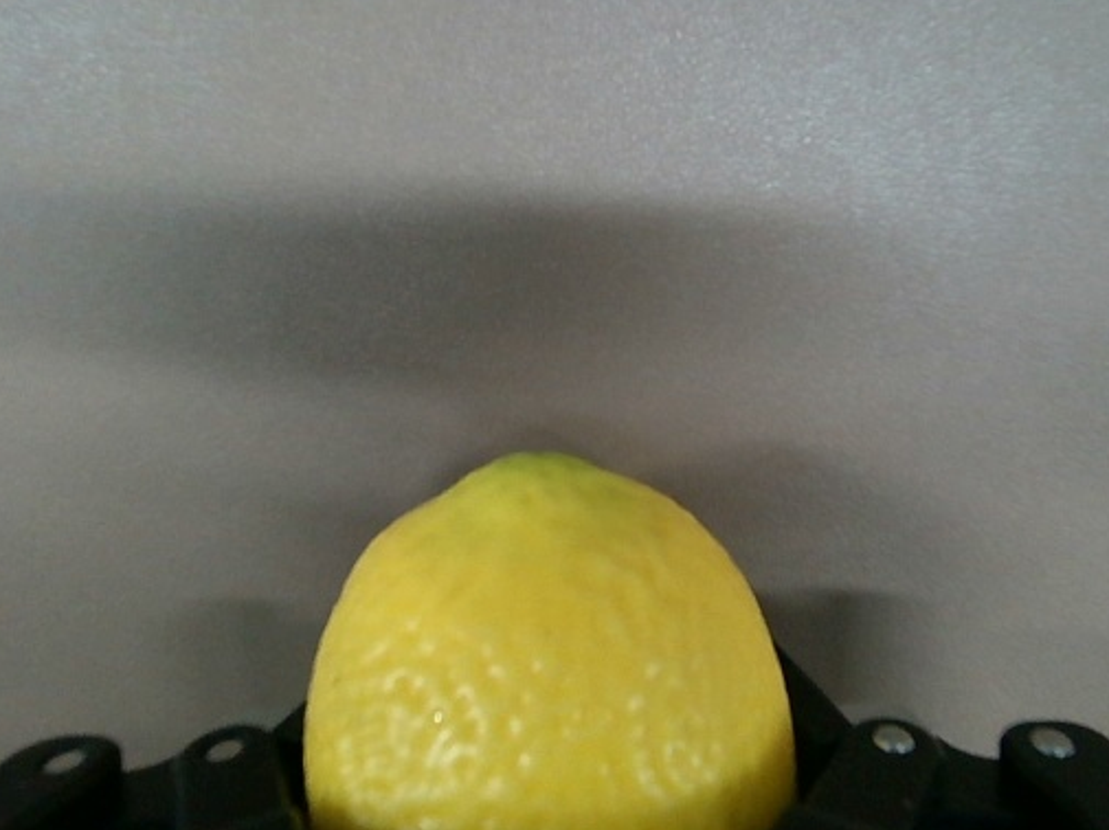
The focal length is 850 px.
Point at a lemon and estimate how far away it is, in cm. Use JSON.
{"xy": [547, 677], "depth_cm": 9.8}
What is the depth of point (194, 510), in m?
0.154
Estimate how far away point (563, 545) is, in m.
0.110
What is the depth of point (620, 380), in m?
0.147
